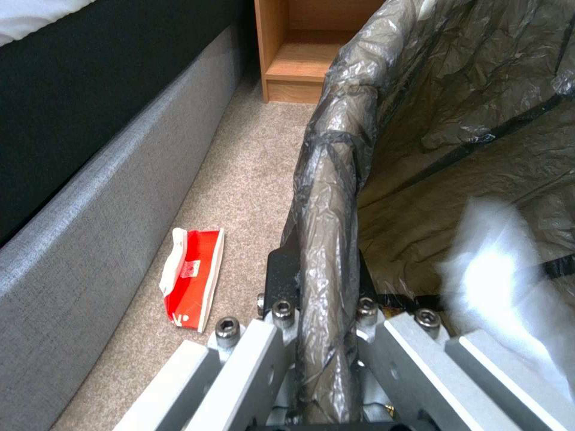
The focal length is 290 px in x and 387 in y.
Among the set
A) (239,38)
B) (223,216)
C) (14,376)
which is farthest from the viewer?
(239,38)

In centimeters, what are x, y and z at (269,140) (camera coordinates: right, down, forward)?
(-4.3, -15.1, 75.8)

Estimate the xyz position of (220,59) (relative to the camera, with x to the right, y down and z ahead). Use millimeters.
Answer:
(-170, -308, 754)

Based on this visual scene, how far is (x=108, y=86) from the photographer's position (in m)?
0.467

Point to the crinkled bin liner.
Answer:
(335,197)

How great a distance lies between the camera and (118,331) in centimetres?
51.7

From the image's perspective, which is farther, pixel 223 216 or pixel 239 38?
pixel 239 38

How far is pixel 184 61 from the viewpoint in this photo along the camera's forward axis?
0.612 m

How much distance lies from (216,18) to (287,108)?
252 millimetres

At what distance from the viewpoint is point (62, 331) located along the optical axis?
429 millimetres

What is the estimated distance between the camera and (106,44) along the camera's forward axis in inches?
17.79

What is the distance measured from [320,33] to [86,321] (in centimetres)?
86.9

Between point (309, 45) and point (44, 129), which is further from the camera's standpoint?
point (309, 45)

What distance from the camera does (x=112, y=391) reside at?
456mm

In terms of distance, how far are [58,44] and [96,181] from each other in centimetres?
14.9

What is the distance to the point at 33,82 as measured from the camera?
37.3cm

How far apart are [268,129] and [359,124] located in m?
0.673

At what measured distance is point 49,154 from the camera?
40.7 centimetres
